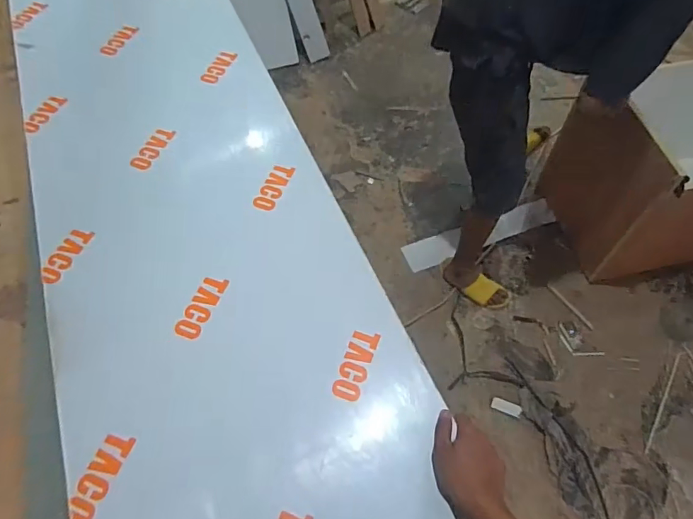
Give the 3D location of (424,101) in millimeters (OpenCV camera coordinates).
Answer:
(356, -716, 2153)

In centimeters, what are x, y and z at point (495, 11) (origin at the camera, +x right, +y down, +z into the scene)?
(36.5, -60.3, 114.8)

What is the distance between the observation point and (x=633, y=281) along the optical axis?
1661 mm

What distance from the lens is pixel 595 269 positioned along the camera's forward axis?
1671 millimetres

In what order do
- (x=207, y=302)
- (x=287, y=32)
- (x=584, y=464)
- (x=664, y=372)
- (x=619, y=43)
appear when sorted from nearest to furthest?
(x=207, y=302) < (x=619, y=43) < (x=584, y=464) < (x=664, y=372) < (x=287, y=32)

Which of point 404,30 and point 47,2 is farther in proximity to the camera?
point 404,30

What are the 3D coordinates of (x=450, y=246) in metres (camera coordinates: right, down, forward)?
(0.381, -0.048, 1.726)

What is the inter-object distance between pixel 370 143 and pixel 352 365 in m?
1.45

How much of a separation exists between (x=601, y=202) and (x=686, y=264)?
16.07 inches

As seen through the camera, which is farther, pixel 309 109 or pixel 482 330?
pixel 309 109

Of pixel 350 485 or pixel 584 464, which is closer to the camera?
pixel 350 485

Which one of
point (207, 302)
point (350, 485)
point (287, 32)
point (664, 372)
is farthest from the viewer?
point (287, 32)

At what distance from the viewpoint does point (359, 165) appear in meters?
1.99

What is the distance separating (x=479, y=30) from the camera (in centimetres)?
118.2

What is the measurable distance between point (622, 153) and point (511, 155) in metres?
0.39

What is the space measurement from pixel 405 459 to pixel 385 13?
2.29 meters

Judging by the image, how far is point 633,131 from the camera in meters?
1.35

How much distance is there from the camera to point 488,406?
4.835ft

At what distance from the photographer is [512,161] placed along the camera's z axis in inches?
52.15

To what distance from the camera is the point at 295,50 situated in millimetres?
2217

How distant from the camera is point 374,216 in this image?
1857 millimetres

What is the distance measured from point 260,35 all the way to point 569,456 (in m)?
2.09

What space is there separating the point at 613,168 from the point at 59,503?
1598 mm
